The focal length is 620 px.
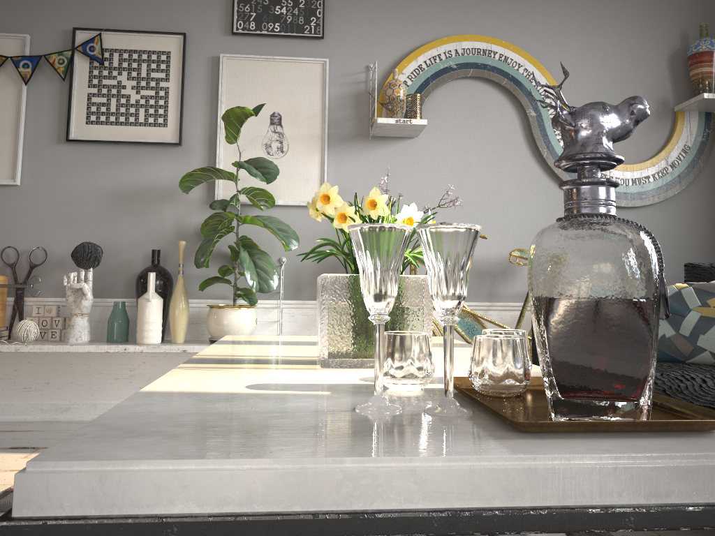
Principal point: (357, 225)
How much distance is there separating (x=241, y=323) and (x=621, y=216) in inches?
84.2

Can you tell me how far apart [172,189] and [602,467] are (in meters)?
2.94

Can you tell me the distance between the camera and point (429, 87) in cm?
336

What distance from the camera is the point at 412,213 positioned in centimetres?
117

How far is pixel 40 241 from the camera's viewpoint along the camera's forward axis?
313 centimetres

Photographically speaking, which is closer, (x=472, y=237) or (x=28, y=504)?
(x=28, y=504)

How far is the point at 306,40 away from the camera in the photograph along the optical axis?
11.0 feet

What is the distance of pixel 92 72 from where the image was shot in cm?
322

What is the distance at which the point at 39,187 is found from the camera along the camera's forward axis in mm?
3154

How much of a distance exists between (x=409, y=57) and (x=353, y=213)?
240 cm

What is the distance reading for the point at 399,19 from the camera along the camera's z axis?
3.43 m

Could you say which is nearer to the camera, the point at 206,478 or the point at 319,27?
the point at 206,478

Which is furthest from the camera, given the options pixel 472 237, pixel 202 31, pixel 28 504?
pixel 202 31

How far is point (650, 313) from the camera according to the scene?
0.66 m

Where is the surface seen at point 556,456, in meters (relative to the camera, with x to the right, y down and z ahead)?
(0.18, 0.21, 0.56)

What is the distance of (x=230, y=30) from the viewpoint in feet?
10.9

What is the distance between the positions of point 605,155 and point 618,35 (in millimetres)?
3237

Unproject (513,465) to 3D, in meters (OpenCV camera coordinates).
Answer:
(0.14, 0.21, 0.55)

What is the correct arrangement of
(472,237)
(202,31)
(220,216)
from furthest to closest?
(202,31)
(220,216)
(472,237)

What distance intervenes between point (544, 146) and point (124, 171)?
7.37 feet

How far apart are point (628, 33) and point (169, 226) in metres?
2.78

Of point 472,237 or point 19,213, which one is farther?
point 19,213

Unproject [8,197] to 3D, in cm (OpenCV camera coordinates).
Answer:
(-177, -14, 313)
